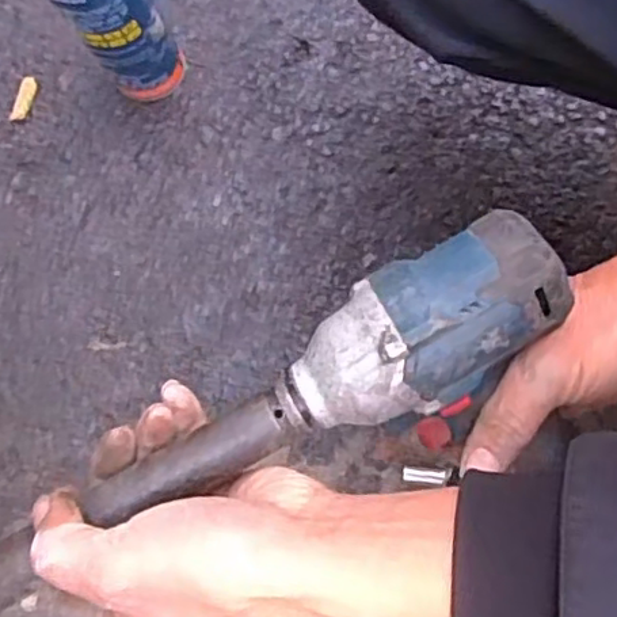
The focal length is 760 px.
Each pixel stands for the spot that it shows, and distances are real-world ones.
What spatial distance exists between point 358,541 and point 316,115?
0.429 m

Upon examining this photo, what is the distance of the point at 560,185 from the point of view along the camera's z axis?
0.626m

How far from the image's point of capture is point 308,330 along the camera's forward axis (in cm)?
62.7

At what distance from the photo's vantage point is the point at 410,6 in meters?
0.380

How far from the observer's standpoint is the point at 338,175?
64.0 cm

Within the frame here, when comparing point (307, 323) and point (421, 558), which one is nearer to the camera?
point (421, 558)

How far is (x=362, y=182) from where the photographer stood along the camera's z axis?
0.638 m

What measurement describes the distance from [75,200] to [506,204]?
0.364 metres

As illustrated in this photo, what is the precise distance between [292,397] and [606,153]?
1.367ft

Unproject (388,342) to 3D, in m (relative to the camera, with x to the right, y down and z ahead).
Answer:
(0.034, 0.013, 0.321)

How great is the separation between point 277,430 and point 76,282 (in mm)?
356

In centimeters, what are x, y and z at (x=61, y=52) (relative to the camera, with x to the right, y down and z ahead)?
(-21.5, -22.6, 66.8)

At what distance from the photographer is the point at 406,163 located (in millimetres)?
636

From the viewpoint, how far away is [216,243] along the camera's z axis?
641mm

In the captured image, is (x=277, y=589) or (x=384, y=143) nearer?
(x=277, y=589)

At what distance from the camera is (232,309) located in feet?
2.071

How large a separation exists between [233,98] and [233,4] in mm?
90

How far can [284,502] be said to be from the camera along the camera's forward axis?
325mm

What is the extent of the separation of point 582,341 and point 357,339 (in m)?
0.104

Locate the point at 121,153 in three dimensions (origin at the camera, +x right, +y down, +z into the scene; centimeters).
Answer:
(-15.8, -13.4, 65.6)
